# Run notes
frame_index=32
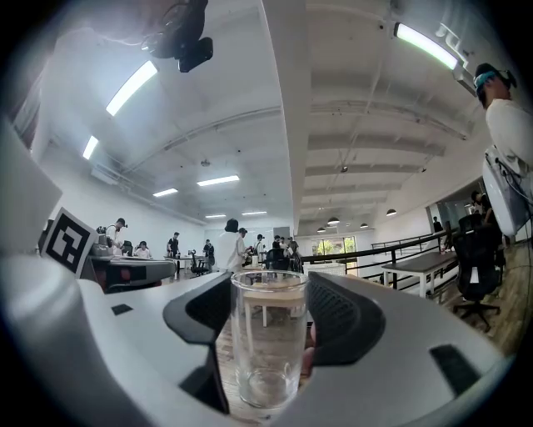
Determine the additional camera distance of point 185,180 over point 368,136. 5.8 ft
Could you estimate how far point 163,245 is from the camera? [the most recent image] 15.3 ft
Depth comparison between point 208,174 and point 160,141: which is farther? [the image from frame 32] Point 208,174
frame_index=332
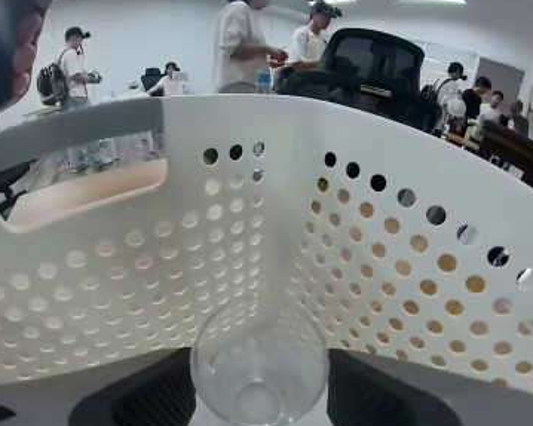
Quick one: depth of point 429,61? 11.9 ft
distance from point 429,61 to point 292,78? 16.8 ft
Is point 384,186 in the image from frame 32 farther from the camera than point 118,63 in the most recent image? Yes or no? Yes
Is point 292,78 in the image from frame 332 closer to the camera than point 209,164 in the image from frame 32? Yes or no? Yes
